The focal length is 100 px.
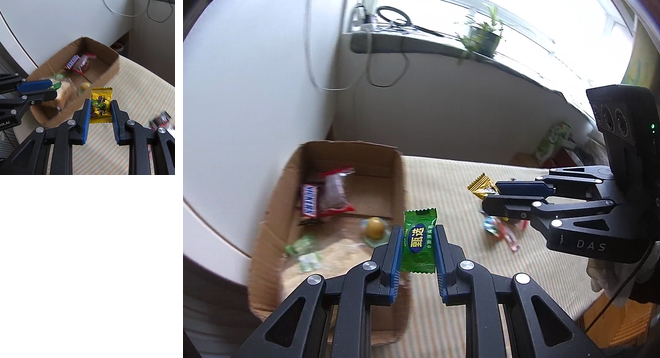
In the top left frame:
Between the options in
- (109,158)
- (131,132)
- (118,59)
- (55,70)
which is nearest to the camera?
(131,132)

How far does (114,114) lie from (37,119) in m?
0.188

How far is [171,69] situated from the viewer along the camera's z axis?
51.8 centimetres

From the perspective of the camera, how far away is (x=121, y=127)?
7.4 cm

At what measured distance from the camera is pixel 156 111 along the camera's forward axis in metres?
0.206

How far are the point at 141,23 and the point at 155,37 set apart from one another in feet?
0.407

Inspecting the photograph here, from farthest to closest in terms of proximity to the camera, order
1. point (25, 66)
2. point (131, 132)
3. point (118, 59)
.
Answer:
point (25, 66) > point (118, 59) > point (131, 132)

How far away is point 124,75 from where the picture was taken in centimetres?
27.7

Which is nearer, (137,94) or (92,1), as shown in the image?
(137,94)

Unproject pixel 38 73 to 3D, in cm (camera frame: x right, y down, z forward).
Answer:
(-15.6, -4.0, 30.1)

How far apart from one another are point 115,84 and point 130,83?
43mm

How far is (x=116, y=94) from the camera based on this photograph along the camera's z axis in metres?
0.257

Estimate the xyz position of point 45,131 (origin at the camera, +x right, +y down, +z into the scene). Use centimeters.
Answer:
(-3.4, 3.5, 7.3)

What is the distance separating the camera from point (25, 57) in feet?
0.856

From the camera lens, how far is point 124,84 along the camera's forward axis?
26.4 cm

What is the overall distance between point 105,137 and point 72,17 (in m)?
0.370

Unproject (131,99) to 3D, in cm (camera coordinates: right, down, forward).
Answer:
(10.9, 3.1, 24.0)

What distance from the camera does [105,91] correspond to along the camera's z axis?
0.401 ft

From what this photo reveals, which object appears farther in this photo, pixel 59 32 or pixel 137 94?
pixel 59 32

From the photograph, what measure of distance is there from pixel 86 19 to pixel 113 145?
0.411 m

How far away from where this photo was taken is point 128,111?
9.01 inches

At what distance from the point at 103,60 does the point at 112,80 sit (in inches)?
2.89

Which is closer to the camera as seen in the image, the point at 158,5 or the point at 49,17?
the point at 49,17
